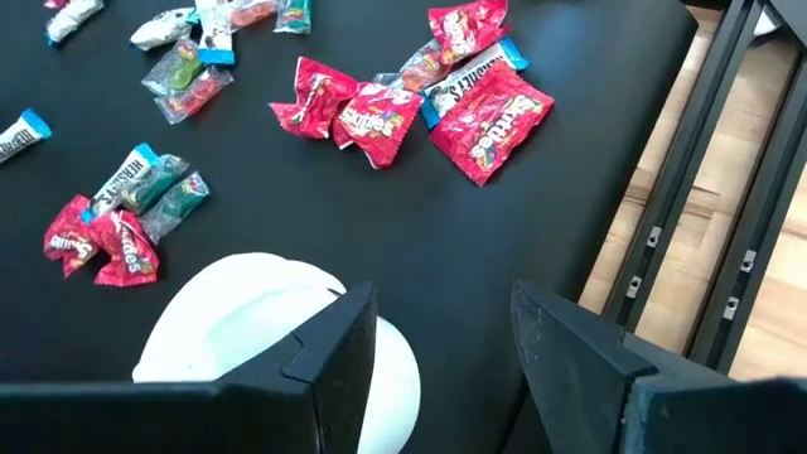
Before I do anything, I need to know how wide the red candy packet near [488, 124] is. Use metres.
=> Around 0.080 m.
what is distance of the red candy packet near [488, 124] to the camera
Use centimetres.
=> Around 31.3 cm.
